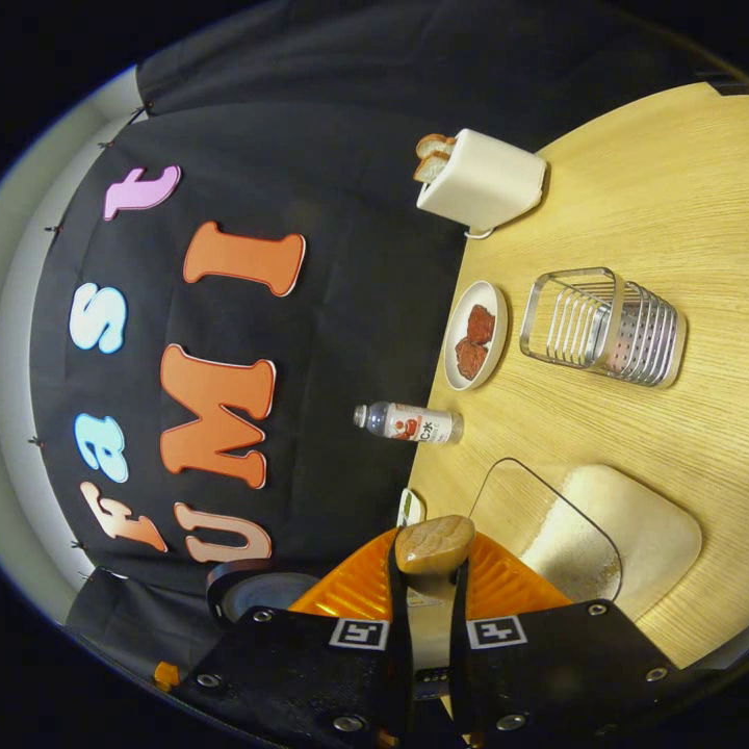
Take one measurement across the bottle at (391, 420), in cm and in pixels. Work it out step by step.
Physical size ≈ 18.7 cm
Edge pixels: (354, 415), (461, 430)
Apparent size = √((461 - 354)² + (430 - 415)²) = 108 px
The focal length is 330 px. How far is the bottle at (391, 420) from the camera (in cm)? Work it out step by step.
Depth = focal length × physical size / apparent size = 330 × 18.7 / 108 = 57.1 cm
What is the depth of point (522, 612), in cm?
7.3
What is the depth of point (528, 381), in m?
0.408
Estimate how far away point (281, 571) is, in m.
0.365
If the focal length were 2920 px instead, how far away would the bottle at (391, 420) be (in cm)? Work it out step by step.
Depth = focal length × physical size / apparent size = 2920 × 18.7 / 108 = 505.6 cm
